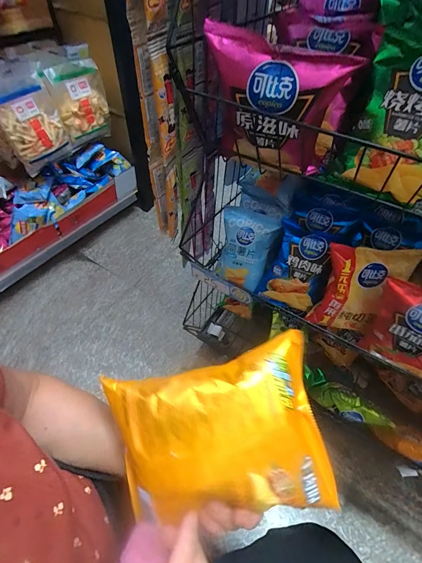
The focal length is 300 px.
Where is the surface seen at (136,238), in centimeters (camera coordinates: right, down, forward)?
(-33.5, -19.4, 133.1)

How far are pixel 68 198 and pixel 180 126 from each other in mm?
917

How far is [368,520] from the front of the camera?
28.26 inches

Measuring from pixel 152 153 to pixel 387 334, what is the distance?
0.486m

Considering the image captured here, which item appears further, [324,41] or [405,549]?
[405,549]

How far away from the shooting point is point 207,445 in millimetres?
247

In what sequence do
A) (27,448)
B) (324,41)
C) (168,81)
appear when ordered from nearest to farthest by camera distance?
(27,448), (168,81), (324,41)

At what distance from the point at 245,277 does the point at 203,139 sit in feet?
0.980

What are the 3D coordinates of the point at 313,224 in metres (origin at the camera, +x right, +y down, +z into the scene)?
(0.213, -0.120, 0.621)

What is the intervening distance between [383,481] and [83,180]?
139.0cm

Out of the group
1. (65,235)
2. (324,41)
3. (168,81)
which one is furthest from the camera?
(65,235)

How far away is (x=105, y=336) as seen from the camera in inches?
40.63

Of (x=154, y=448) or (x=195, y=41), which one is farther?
(x=195, y=41)

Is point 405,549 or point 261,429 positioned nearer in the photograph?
point 261,429

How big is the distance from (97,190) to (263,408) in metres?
1.165

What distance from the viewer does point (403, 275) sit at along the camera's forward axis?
53.5 centimetres

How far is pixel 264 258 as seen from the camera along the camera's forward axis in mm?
651

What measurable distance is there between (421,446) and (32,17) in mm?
1667

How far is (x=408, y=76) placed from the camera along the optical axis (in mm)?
359

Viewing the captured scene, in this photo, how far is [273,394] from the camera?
0.261 metres

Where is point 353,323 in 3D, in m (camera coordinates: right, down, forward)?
(0.284, 0.085, 0.593)

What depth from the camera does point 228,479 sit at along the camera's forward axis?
24.4 cm

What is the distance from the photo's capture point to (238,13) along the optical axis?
40.9 centimetres
